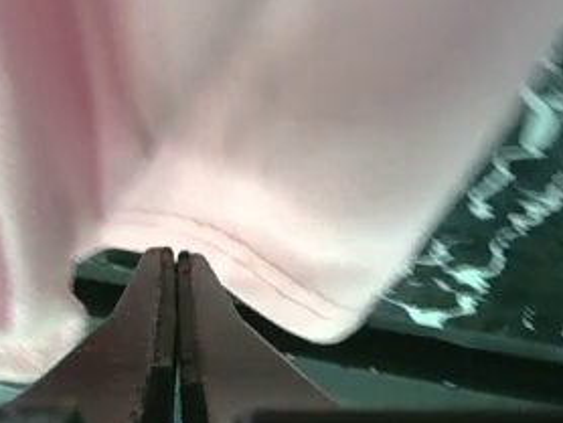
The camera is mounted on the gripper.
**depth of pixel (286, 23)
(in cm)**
11.6cm

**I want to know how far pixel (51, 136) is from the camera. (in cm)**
12.0cm

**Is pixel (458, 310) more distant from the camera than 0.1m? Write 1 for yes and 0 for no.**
1

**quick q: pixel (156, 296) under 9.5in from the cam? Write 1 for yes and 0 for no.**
1

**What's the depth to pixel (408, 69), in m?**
0.119m

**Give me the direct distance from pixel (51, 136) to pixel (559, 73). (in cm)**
7.9cm

